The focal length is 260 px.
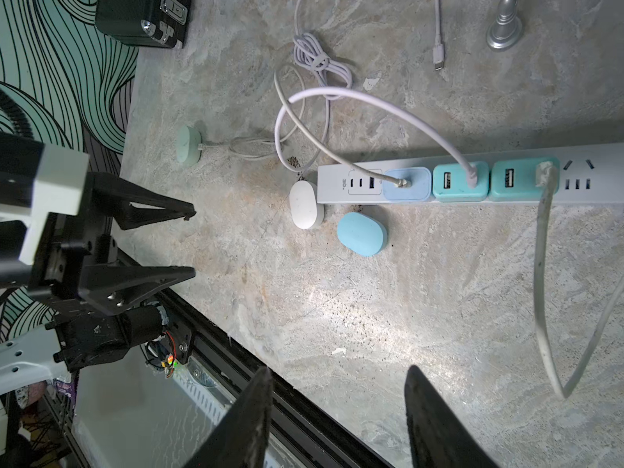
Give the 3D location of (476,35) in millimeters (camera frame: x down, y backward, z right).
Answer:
(-190, -254, 170)

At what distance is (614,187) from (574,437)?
209 millimetres

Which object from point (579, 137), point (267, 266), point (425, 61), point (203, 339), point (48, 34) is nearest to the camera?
point (579, 137)

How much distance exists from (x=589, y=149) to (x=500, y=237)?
3.65 inches

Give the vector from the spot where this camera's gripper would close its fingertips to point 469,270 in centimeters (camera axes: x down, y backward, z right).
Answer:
(-1.5, -16.6, 15.6)

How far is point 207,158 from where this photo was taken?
18.52 inches

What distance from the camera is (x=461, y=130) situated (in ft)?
0.864

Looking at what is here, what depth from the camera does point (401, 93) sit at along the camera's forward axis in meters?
0.294

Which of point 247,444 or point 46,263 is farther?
point 46,263

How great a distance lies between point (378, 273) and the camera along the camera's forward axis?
31.2 cm

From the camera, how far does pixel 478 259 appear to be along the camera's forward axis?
0.844 feet

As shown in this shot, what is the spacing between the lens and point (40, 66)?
0.537 meters

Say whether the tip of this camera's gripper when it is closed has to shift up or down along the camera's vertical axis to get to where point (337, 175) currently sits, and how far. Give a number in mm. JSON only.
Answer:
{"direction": "up", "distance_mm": 114}

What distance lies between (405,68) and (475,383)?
0.328m

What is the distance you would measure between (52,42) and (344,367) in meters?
0.755

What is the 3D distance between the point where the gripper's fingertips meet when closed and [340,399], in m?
0.288

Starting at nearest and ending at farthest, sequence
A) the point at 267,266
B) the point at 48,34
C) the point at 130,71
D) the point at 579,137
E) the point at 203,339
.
1. the point at 579,137
2. the point at 267,266
3. the point at 203,339
4. the point at 48,34
5. the point at 130,71

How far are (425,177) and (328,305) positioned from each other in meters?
0.202

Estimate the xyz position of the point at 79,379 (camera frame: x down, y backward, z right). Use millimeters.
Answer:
(361, -756, -615)

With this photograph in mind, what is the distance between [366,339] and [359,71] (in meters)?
0.309

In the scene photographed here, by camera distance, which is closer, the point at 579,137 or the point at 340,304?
the point at 579,137

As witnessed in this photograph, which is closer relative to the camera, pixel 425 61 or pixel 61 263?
pixel 61 263

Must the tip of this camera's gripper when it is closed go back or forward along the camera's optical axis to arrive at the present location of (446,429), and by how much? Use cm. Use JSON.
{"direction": "back", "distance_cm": 3.2}

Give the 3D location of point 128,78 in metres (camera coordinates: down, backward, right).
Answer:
(-0.331, -0.631, -0.415)

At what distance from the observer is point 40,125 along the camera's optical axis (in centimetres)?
57.0

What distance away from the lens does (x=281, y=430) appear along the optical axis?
0.390 metres

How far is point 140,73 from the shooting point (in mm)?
583
